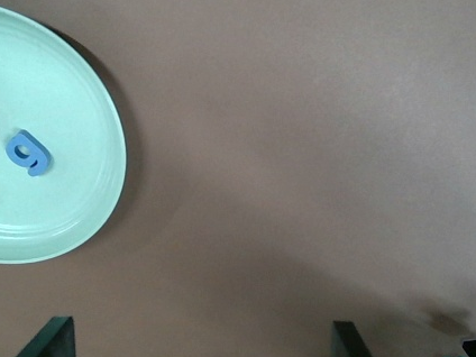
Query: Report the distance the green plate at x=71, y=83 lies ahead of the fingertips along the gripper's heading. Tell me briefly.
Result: 15.9 cm or so.
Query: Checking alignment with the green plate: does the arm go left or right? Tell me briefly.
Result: left
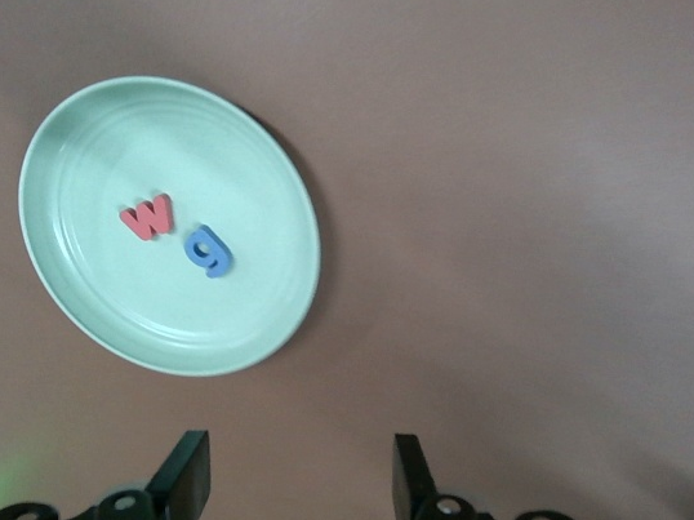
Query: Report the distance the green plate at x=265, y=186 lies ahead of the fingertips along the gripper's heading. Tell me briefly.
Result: 15.9 cm or so.
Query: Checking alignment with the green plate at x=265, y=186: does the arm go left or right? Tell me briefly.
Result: left
